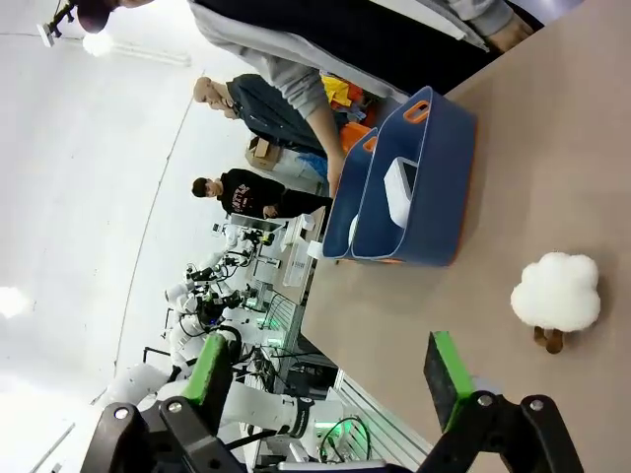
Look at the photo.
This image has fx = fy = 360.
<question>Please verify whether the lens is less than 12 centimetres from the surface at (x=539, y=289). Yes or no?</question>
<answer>no</answer>
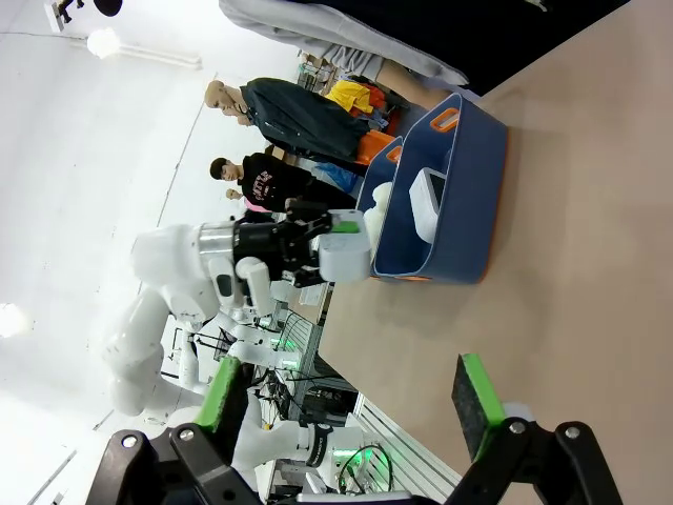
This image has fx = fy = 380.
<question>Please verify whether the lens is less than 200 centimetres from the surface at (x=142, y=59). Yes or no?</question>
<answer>no</answer>
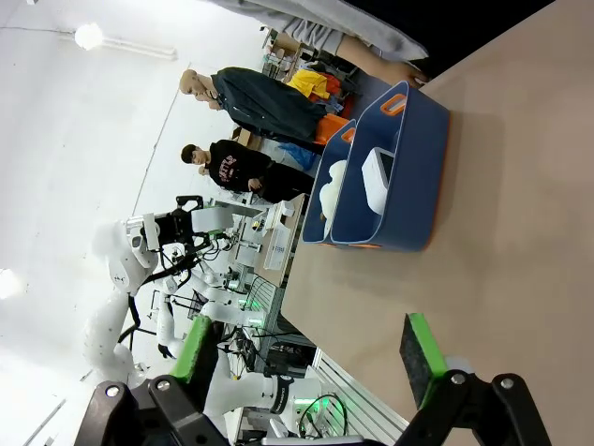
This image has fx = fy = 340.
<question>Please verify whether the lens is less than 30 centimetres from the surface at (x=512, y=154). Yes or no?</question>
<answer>no</answer>
